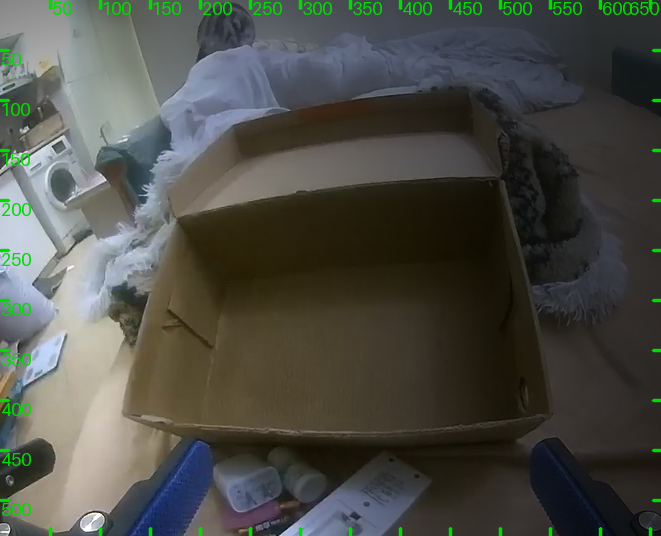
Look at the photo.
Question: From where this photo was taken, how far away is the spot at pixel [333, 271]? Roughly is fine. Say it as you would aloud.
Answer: three hundred eighty millimetres

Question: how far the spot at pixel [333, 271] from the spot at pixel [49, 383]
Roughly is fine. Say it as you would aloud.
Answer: one thousand four hundred seventy-eight millimetres

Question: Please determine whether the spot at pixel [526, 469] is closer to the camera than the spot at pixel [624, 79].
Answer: yep

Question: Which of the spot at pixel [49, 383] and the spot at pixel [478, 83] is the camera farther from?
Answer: the spot at pixel [49, 383]

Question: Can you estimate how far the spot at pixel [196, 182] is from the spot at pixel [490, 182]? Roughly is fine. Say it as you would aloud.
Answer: two hundred eighty millimetres

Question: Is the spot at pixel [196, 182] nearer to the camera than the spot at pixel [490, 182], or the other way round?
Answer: the spot at pixel [490, 182]

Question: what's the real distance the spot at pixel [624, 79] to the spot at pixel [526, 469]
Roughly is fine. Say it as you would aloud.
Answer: one thousand five hundred seventy-two millimetres

